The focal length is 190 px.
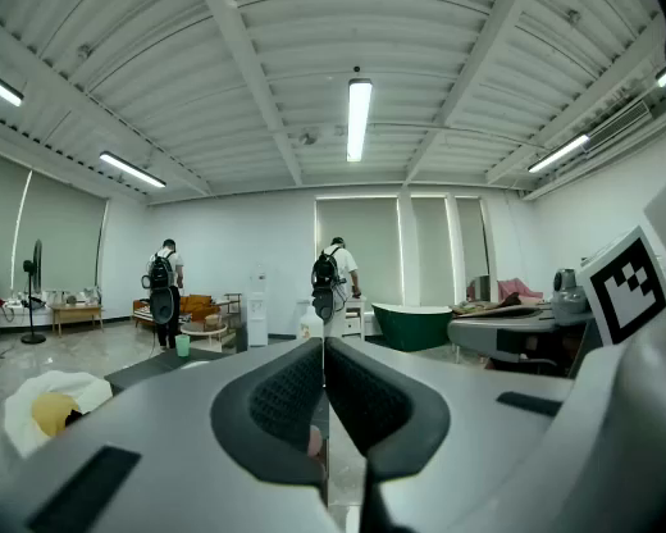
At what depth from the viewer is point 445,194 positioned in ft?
11.92

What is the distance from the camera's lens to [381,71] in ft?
4.29

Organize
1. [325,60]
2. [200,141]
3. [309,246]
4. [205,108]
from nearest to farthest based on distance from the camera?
[325,60] → [205,108] → [200,141] → [309,246]

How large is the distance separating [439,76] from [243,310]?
457.7 cm

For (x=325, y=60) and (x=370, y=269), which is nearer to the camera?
(x=325, y=60)

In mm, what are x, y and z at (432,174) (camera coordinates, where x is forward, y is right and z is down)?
(3340, 1972, -1742)

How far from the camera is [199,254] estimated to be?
3.64 meters

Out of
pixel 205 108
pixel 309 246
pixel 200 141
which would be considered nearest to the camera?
pixel 205 108

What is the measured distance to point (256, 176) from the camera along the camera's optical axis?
3373 mm

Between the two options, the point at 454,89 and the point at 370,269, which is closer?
the point at 454,89

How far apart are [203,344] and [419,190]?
15.268 ft

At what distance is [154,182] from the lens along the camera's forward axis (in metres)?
2.32

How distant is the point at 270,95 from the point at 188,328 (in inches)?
120.65

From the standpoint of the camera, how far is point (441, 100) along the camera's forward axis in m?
1.63

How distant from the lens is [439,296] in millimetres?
3633

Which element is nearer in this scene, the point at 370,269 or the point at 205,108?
the point at 205,108

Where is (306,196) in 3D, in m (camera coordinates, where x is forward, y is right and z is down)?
(3.695, -0.521, -1.395)

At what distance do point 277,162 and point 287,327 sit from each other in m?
2.98

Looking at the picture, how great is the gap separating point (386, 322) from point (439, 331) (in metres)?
0.90

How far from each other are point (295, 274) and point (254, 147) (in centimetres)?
230.1

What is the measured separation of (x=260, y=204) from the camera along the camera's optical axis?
145.33 inches

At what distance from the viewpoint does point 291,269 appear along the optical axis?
142.32 inches

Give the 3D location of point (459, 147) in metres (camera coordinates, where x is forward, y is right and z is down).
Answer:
(2.511, 2.084, -1.849)
